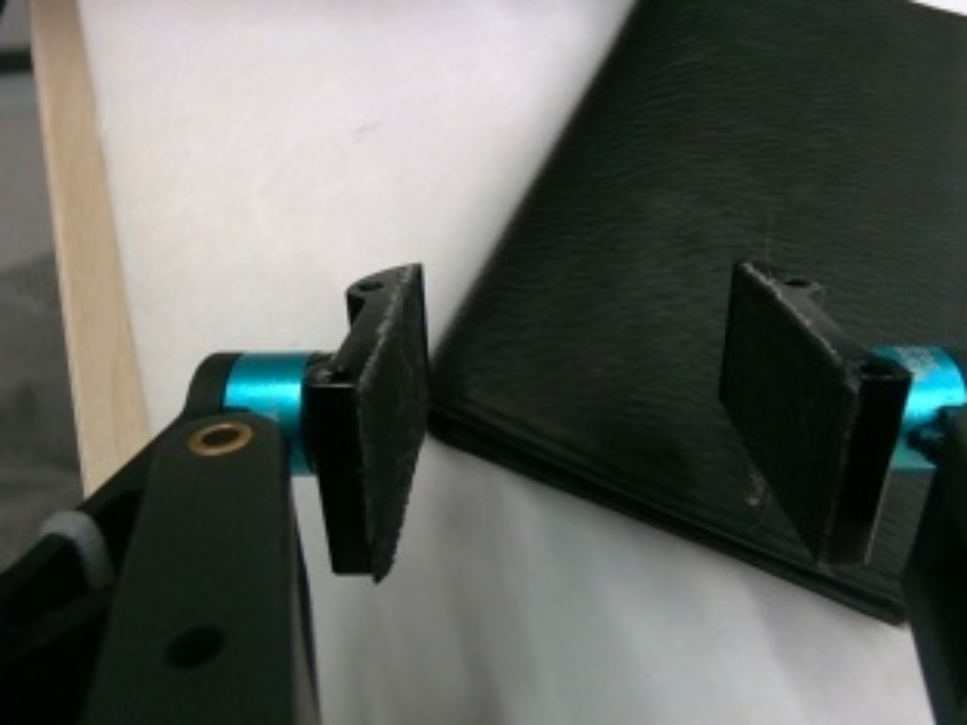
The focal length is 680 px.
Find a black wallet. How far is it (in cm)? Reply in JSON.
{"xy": [767, 134], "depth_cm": 18.1}
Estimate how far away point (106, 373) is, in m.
0.131
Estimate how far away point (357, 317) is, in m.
0.091
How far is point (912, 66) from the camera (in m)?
0.209
